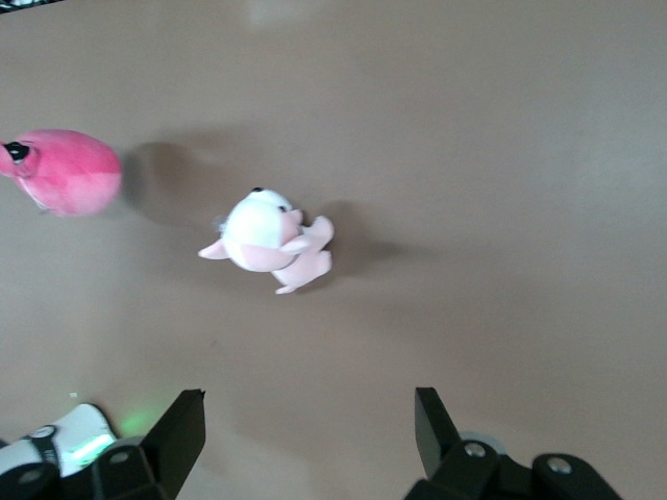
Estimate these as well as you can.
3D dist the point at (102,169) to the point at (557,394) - 81.5 cm
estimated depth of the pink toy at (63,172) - 67.3 cm
